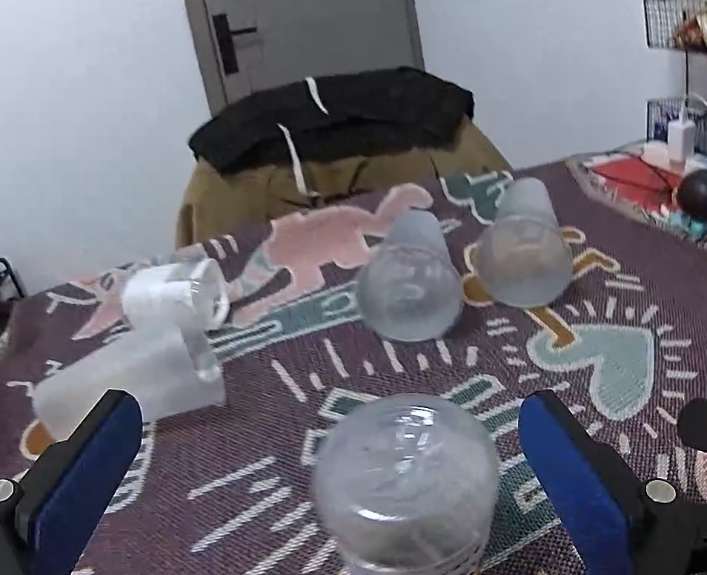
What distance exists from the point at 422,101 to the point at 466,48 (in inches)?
36.16

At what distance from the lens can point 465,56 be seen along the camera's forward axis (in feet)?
4.668

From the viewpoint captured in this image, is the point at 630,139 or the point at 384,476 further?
the point at 630,139

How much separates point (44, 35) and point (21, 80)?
19.2cm

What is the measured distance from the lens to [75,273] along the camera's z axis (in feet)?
5.418

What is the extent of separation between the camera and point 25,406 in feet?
1.159

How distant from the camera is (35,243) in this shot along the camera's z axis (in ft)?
5.023

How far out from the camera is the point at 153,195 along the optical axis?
162.9 cm

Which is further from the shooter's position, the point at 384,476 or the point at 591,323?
the point at 591,323

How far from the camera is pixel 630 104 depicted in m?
0.849

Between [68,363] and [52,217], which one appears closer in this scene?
[68,363]

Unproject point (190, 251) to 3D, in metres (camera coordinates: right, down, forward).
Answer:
(-0.194, -0.042, 0.518)

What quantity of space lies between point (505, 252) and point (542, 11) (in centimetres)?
99.5

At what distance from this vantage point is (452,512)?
0.404 ft

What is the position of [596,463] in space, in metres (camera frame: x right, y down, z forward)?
(0.049, 0.036, 0.077)

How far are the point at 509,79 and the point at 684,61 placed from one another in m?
0.655

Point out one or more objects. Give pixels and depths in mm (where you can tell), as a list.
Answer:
- clear bottle (405,508)
- tabletop (656,449): 236 mm
- clear glass (175,289)

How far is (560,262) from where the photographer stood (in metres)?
0.357
